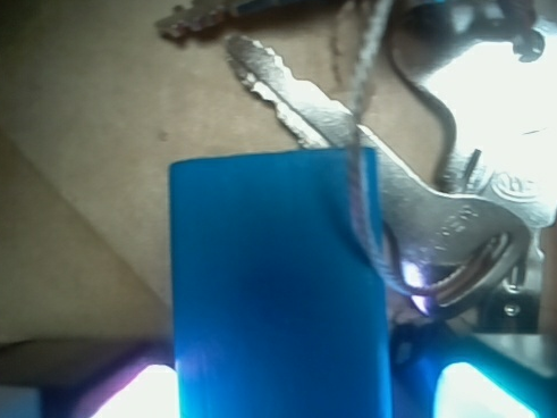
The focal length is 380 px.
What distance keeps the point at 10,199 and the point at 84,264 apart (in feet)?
0.061

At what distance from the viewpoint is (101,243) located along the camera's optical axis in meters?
0.067

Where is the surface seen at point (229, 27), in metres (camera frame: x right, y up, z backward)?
(-0.009, 0.032, -0.068)

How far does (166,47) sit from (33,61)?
1.01 inches

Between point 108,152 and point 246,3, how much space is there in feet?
0.117

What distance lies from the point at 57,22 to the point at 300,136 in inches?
1.97

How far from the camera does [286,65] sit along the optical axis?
67 mm

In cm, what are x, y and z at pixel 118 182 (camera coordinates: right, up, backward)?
(-2.9, 0.5, -6.7)

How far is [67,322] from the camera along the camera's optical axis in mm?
67

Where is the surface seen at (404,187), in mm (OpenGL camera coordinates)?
(21, 4, -63)

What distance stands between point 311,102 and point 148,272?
4.2 cm

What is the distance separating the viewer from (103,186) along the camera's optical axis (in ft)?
0.221

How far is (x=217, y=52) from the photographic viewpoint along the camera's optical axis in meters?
0.068

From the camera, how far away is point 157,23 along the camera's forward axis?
0.068 meters

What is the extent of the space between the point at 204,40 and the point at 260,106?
0.016m

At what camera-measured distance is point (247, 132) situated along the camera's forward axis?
0.219ft

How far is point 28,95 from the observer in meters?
0.069

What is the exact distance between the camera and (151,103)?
0.067m
